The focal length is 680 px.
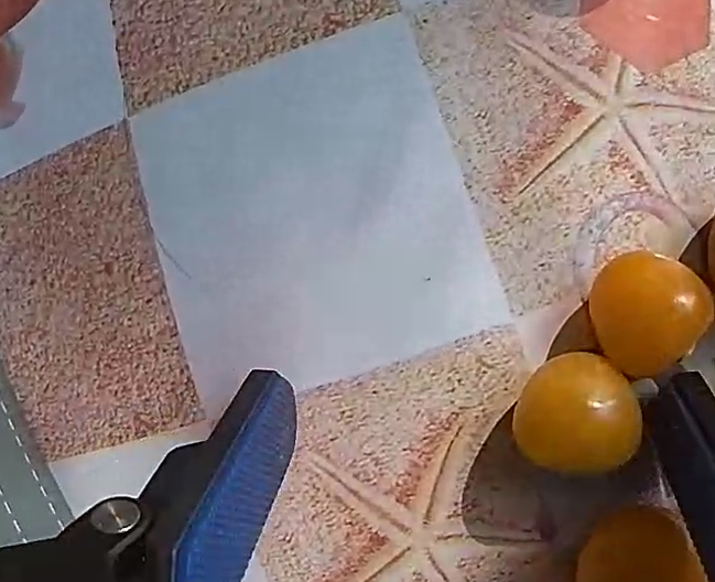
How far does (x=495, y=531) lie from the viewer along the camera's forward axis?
122 millimetres

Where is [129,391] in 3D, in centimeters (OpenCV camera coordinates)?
(-4.8, 2.2, 13.6)

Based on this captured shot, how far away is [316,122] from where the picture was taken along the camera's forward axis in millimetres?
132

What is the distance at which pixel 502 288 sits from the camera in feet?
0.408

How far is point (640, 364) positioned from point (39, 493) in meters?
0.123

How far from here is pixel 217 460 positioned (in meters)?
0.096

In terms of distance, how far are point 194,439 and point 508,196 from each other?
0.079m

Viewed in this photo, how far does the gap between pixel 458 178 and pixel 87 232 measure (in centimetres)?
8.0

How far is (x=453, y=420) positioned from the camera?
0.125 metres

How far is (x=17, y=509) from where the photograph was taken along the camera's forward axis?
121mm

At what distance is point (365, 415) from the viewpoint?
127 millimetres

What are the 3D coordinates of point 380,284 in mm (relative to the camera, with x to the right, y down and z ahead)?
(4, -1, 128)

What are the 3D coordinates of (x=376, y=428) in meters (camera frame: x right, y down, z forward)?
(0.003, 0.026, 0.127)

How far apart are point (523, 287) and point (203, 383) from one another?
0.215ft

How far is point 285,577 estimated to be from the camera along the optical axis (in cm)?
12.9

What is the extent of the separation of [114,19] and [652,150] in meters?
0.122

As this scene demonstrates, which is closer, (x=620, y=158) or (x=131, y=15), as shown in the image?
(x=620, y=158)

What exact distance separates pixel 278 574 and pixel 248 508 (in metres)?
0.038

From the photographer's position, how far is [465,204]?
0.126 metres
